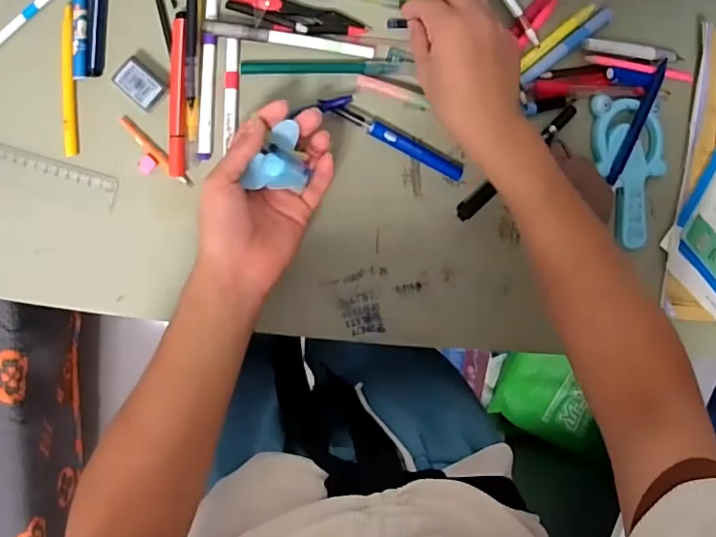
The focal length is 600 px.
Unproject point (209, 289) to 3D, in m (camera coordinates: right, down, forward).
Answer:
(-0.096, 0.014, 0.376)

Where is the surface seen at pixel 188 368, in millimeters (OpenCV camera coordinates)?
(-104, 62, 354)

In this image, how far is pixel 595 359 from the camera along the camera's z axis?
345 mm

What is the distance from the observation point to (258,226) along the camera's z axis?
1.306ft

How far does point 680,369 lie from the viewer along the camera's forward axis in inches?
12.79

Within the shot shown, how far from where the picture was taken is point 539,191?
36.0cm

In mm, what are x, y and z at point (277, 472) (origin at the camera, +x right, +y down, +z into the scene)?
(-57, 146, 405)

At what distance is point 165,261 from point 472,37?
10.99 inches

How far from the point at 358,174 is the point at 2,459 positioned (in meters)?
0.70

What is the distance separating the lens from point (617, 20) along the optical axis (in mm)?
462

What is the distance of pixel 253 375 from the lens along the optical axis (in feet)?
2.06

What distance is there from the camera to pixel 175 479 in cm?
33.7

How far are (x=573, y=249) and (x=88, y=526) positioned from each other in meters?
0.34

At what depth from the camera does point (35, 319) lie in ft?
2.55

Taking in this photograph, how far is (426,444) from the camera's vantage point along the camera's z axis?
438 millimetres
